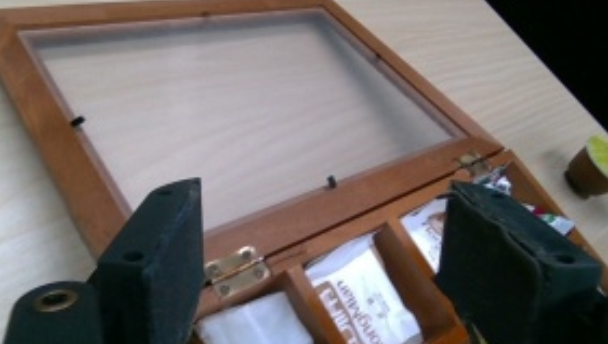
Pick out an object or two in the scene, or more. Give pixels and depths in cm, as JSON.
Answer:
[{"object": "hinge", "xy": [234, 267], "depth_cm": 18.2}]

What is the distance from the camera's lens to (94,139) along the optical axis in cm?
24.3

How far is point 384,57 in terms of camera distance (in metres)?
0.353

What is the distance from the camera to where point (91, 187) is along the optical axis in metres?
0.188

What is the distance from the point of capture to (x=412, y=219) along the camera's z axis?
246 mm

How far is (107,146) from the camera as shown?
0.244 meters

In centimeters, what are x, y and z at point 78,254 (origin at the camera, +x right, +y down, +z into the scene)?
(-10.2, 3.7, 20.7)

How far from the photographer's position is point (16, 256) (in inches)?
7.66

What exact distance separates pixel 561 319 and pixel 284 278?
0.426 ft

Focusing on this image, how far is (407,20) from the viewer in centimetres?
46.8

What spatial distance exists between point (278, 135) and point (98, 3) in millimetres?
134

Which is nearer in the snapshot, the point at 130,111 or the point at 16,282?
the point at 16,282

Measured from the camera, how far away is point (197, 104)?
0.289 meters

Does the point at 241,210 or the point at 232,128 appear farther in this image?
the point at 232,128

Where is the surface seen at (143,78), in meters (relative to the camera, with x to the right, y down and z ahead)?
(-0.097, -0.056, 0.282)

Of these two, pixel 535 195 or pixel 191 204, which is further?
pixel 535 195

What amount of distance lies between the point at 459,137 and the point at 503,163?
0.031m

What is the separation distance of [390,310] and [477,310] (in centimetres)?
13.5
